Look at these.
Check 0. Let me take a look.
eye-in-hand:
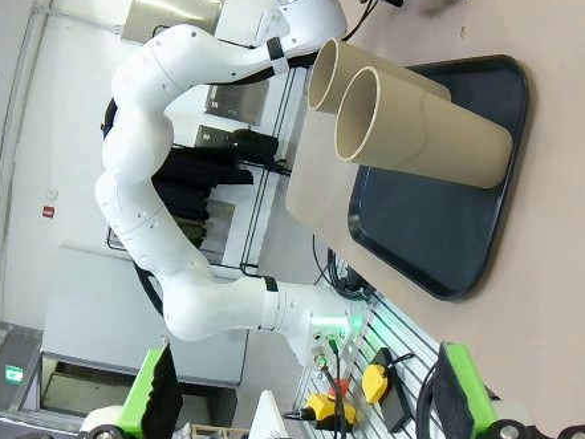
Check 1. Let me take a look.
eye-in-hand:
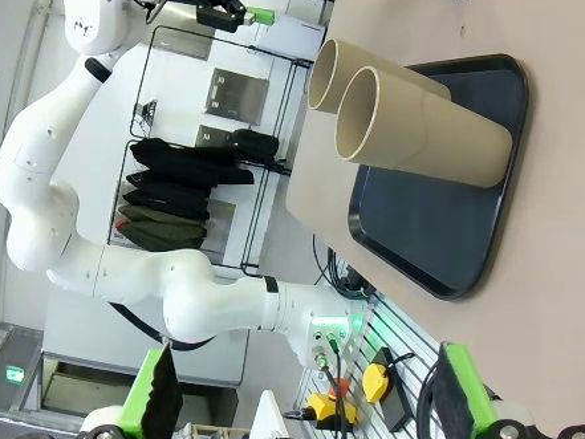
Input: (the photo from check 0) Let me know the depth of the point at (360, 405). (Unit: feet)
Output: Roughly 2.9 feet.
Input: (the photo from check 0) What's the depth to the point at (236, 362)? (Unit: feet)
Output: Roughly 15.0 feet.
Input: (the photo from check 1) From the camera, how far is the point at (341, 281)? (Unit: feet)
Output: Roughly 3.3 feet.
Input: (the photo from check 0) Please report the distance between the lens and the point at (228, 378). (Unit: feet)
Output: Roughly 15.0 feet.
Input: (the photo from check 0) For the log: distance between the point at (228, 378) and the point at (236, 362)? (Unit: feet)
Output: Roughly 0.6 feet.
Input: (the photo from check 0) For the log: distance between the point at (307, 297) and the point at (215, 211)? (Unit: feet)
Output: Roughly 11.2 feet.
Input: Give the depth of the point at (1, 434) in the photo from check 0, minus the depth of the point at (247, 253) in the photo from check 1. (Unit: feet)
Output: -4.1 feet.
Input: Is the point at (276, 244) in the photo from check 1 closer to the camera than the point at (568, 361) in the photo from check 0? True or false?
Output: False.
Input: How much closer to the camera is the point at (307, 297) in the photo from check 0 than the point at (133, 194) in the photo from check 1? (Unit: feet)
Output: 9.4 feet.
